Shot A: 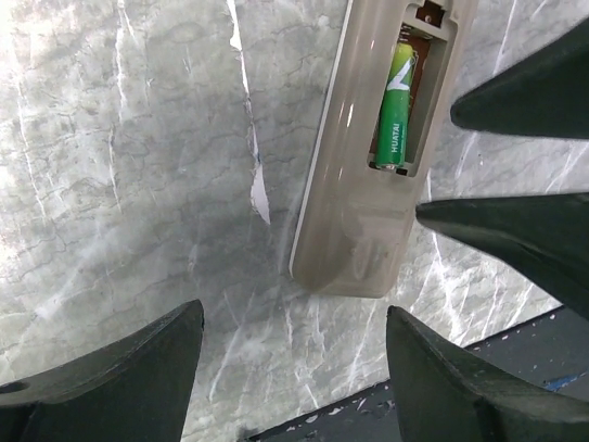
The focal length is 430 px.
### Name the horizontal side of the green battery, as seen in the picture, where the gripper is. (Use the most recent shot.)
left

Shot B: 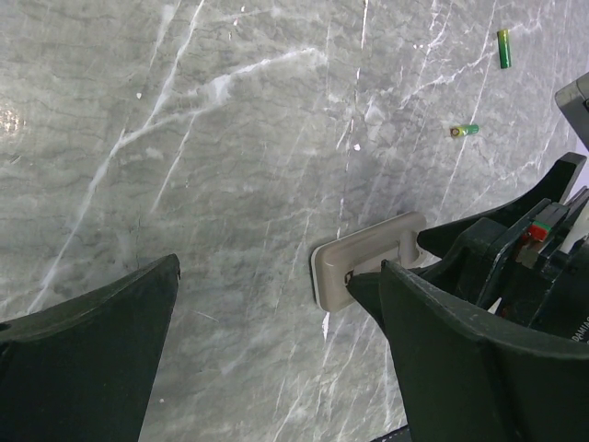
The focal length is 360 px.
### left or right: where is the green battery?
right

